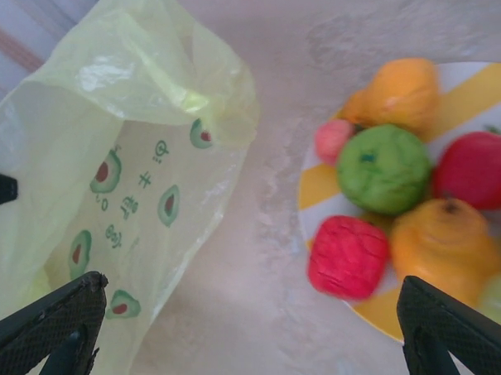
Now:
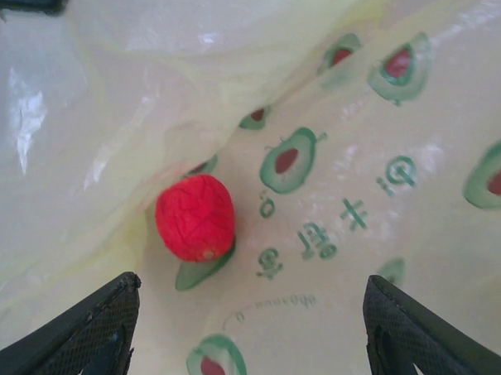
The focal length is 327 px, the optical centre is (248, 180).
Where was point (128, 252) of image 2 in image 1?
hidden
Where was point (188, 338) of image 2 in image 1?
[133, 346]
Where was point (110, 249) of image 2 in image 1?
hidden
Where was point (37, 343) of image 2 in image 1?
on the gripper
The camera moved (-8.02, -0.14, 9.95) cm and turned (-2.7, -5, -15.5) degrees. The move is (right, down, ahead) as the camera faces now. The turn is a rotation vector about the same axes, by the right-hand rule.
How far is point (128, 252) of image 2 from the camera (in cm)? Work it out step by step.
Same point in image 1: hidden, so can't triangulate
Depth by eye ≈ 29.7 cm
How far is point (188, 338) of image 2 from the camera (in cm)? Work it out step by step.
Same point in image 1: (133, 346)
Lens distortion: small
Corrected for the turn = (133, 346) rotated by (2.7, 5, 15.5) degrees = (130, 292)
Disparity in x = 130 - 188 = -58 px
Pixels from centre = 130 - 248 = -118 px
Depth = (focal length · move right - pixels from centre · move ahead) / disparity = (327 · (-8.02) - (-118) · 9.95) / (-58) = (-2622.54 - (-1174.1)) / (-58) = -1448.44 / (-58) = 25.0 cm
